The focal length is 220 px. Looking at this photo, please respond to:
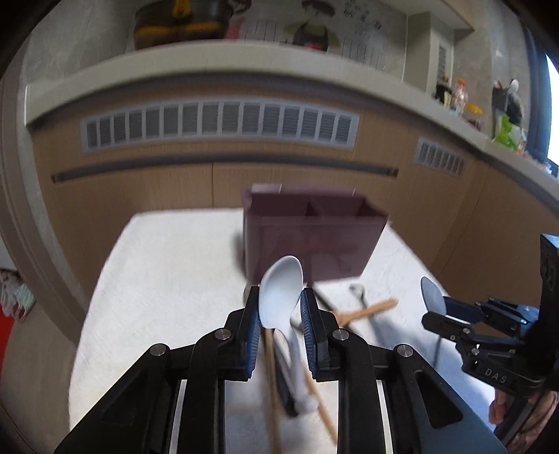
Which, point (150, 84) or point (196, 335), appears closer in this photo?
point (196, 335)

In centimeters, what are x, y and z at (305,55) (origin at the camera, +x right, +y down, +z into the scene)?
(4.4, -30.8, 26.9)

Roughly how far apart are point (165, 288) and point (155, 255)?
0.231 ft

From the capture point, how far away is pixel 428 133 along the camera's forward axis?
0.413 metres

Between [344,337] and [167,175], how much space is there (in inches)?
16.37

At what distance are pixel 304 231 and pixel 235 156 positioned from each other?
0.242 metres

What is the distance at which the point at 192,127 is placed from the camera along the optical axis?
12.96 inches

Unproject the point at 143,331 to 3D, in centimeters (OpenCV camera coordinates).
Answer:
(-15.3, 10.7, 18.8)

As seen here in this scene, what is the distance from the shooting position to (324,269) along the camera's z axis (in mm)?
277

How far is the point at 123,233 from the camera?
312mm

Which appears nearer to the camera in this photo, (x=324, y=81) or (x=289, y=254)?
(x=289, y=254)

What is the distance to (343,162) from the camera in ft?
1.429

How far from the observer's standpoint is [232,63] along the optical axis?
0.851 ft

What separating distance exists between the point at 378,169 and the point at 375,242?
0.907ft

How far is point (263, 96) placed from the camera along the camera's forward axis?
32.3cm

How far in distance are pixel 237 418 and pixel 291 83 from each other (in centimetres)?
47.7

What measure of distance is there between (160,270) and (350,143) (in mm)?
422

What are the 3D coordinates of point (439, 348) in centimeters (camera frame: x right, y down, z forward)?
(21.6, 15.1, 20.1)

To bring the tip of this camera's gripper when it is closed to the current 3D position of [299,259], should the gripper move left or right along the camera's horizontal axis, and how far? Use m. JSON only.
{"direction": "right", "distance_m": 0.024}

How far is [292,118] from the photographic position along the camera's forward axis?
1.172 feet

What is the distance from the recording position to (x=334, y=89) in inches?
13.13

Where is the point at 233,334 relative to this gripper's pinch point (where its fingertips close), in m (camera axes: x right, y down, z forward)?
(-0.017, 0.003, -0.057)

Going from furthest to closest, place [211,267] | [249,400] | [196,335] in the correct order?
[211,267] > [196,335] > [249,400]

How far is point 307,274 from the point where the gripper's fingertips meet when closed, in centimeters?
15.0

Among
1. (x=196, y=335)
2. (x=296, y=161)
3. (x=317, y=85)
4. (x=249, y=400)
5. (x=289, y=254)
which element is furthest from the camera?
(x=296, y=161)

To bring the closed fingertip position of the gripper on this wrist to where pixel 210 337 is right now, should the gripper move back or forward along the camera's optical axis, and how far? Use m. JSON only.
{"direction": "back", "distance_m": 0.060}
